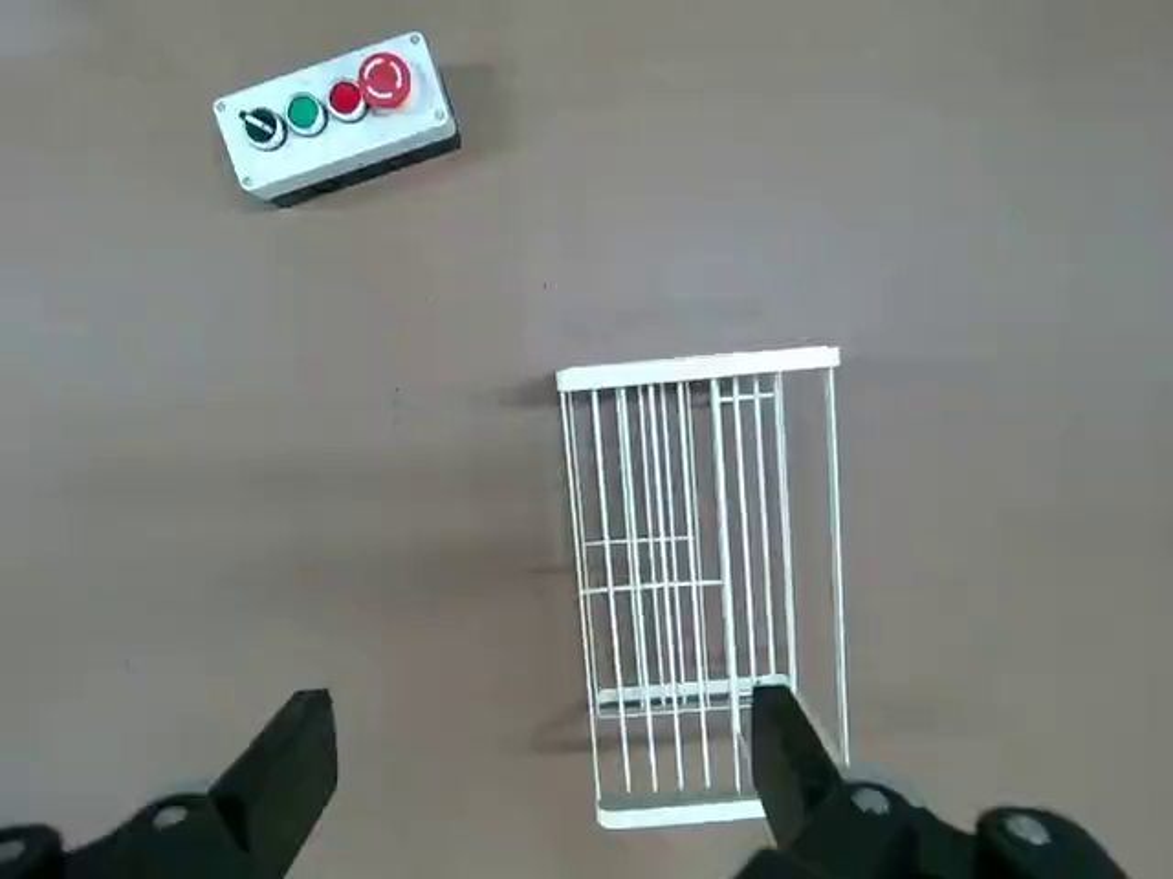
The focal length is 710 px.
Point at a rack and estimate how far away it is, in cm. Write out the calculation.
Location: (706, 568)
Edge pixels: (577, 599), (842, 579)
Span in pixels = sqrt((842 - 577)^2 + (599 - 579)^2) = 266 px
True span ≈ 23.7 cm
Distance = focal length * true span / span in pixels = 710 * 23.7 / 266 = 63.3 cm
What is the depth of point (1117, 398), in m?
0.612
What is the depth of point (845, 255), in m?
0.602
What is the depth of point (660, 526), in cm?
62.6
